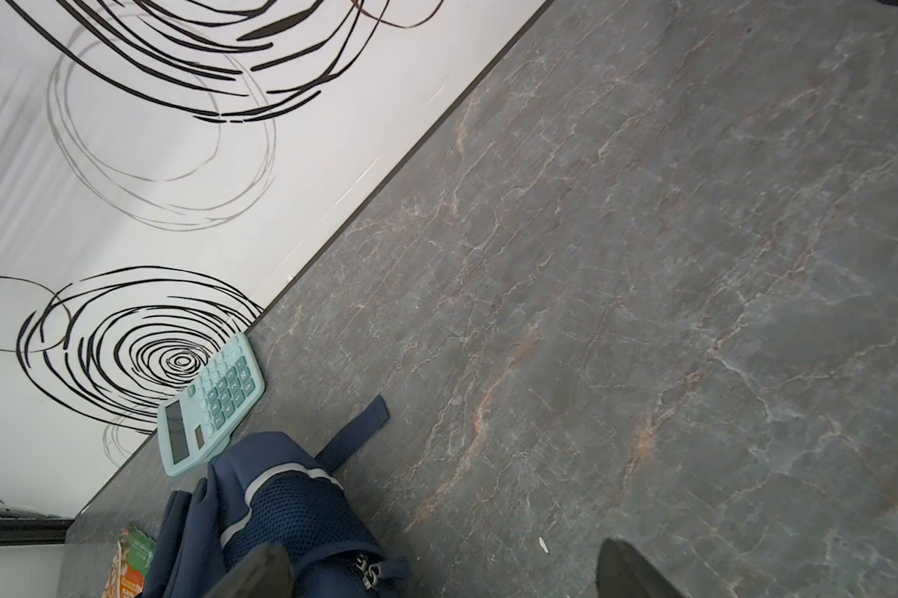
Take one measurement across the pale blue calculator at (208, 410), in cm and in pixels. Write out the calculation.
Physical size ~ 15.4 cm
Endpoints: (161, 457), (257, 364)
Size in the image = sqrt((257 - 161)**2 + (457 - 364)**2) = 134 px
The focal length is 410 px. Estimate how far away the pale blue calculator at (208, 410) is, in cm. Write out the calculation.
Distance from the camera = focal length * physical size / size in the image = 410 * 15.4 / 134 = 47.1 cm
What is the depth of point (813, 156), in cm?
23.8
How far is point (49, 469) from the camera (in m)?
0.671
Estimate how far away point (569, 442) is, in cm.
26.7
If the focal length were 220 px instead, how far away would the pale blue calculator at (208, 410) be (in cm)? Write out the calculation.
Distance from the camera = focal length * physical size / size in the image = 220 * 15.4 / 134 = 25.3 cm
